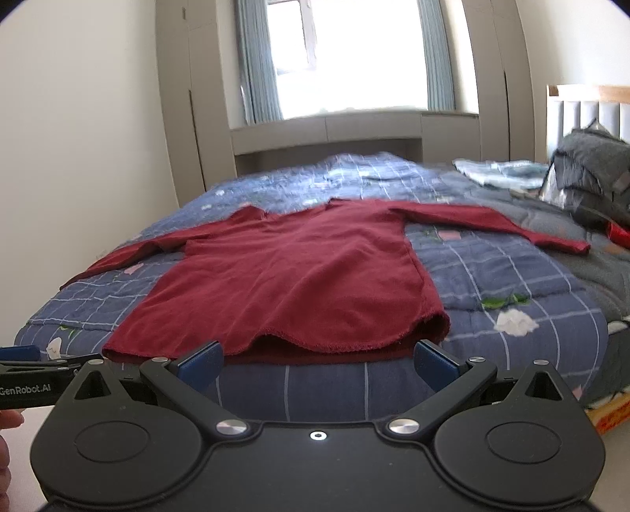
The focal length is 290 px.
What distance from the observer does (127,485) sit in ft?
0.107

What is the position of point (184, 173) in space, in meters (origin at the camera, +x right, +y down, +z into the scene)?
(-1.055, -0.754, 2.022)

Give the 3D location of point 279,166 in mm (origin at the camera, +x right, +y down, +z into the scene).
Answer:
(-323, -826, 2217)

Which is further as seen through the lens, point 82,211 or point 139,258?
point 82,211

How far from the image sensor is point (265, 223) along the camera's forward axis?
1.984ft

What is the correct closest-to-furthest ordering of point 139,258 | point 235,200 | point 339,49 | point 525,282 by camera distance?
point 525,282 → point 139,258 → point 235,200 → point 339,49

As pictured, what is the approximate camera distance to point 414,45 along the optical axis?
1957 millimetres

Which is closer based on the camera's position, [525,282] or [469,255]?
[525,282]

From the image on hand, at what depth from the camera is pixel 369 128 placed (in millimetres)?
1844

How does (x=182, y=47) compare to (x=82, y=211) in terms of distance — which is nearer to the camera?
(x=82, y=211)

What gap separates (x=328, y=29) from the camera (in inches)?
78.63

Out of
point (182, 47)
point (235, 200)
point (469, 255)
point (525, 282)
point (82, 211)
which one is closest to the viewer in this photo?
point (525, 282)

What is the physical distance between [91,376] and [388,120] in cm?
211.3

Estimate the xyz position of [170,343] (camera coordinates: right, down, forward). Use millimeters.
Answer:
(-155, 75, 270)

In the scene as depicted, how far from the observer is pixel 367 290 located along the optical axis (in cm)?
29.9

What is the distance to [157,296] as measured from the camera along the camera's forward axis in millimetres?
353

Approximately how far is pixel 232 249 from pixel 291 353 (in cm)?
30.5

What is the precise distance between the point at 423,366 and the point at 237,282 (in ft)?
0.983

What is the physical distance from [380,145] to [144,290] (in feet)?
6.470

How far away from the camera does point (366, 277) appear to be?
1.070ft

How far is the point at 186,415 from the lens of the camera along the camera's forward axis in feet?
0.198

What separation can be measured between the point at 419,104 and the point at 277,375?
267.6cm

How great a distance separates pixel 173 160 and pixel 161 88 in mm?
618
